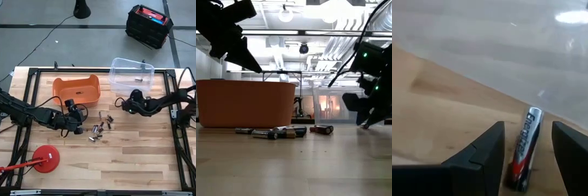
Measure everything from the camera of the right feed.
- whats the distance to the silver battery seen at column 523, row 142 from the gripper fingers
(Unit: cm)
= 1.0
